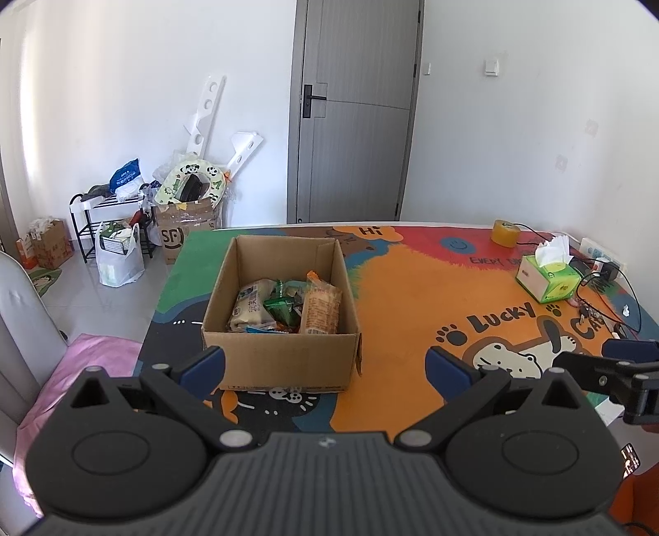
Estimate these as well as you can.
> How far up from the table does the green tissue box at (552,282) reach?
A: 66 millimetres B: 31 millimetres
A
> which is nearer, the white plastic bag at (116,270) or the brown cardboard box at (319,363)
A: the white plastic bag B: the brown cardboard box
B
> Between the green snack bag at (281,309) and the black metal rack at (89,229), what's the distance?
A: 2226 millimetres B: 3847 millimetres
A
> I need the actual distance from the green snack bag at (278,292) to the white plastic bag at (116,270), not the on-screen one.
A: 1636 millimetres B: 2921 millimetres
A
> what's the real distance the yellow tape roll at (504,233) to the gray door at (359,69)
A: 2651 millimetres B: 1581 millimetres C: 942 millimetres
B
